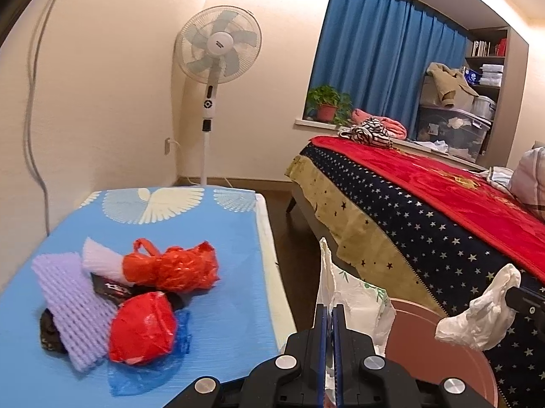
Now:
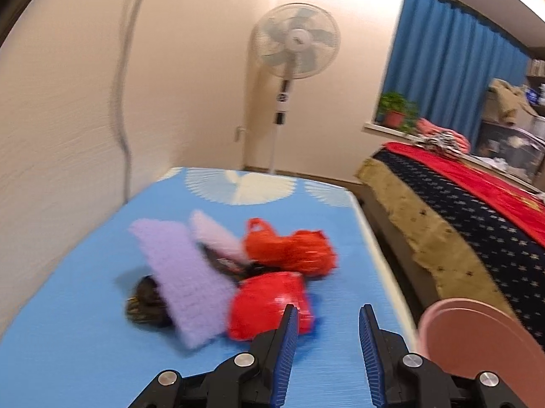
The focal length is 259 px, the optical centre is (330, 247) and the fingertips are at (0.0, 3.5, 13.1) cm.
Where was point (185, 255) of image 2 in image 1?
[74, 285]
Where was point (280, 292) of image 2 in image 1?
[147, 313]
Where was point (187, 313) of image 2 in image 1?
[74, 339]
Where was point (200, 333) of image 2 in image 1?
[85, 357]
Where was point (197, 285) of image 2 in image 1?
[82, 312]
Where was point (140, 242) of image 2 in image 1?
[38, 278]
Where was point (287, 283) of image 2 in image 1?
[153, 304]
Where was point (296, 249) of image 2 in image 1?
[163, 267]
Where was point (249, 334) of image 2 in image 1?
[123, 356]
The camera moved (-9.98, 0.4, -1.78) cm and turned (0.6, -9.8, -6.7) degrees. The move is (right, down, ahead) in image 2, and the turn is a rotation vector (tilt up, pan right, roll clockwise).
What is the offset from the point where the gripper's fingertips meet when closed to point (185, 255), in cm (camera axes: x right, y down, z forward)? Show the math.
In image 1: (74, 285)
Lens distortion: too large to triangulate
Estimated depth ≈ 23.4 cm
Right of the camera ≈ -14.8 cm
Down from the camera ≈ 0.9 cm
From the fingertips = (right, down, depth) − fingertips = (-14.8, 0.9, 23.4) − (0.0, 3.5, 13.1) = (-14.8, -2.6, 10.3) cm
Is that point where the fingertips would close? no
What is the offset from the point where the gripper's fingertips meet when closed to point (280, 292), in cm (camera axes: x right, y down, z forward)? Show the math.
In image 1: (147, 313)
Lens distortion: too large to triangulate
Estimated depth ≈ 23.9 cm
Right of the camera = (x − centre x) × depth ÷ focal length = (280 − 330) × 23.9 ÷ 259 = -4.6 cm
Down from the camera = (y − centre y) × depth ÷ focal length = (292 − 247) × 23.9 ÷ 259 = 4.2 cm
From the fingertips = (right, down, depth) − fingertips = (-4.6, 4.2, 23.9) − (0.0, 3.5, 13.1) = (-4.6, 0.7, 10.8) cm
Is that point where the fingertips would close? no
